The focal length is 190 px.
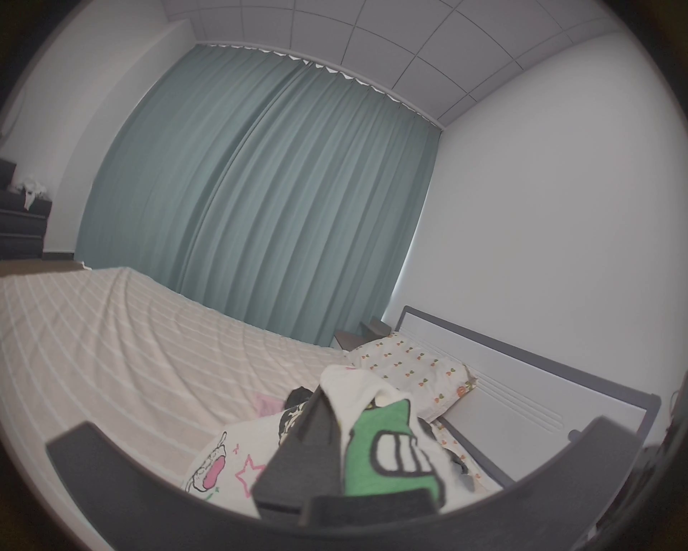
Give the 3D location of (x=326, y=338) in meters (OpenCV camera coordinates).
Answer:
(-0.138, 0.542, 1.543)

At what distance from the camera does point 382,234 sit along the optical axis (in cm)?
156.4

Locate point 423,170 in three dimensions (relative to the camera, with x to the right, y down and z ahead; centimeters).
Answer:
(80.5, -104.5, 162.4)

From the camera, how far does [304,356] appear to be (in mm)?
937

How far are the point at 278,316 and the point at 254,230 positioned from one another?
68.6 cm

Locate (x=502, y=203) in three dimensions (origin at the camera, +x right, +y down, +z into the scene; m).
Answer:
(0.882, -0.396, 0.790)

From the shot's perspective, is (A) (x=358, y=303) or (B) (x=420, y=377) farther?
(A) (x=358, y=303)

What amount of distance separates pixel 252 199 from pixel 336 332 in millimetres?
1271

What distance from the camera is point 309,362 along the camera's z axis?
0.882 metres

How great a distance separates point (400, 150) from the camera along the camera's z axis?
1552 mm

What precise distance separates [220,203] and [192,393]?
1.307 meters

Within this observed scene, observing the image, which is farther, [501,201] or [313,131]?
[313,131]

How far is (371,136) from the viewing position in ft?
4.852

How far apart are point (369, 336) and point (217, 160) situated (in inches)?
74.53

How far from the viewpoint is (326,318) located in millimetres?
1519

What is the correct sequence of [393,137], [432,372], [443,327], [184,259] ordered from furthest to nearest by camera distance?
[393,137], [184,259], [443,327], [432,372]

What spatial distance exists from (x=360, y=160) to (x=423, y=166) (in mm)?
680

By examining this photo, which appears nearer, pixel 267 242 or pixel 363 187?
pixel 267 242

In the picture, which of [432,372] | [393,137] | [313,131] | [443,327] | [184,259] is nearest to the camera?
[432,372]

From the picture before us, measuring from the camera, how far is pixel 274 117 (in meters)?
1.256

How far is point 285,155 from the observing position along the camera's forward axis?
1295mm

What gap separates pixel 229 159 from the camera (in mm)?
1183

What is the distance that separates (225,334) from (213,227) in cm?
87.2
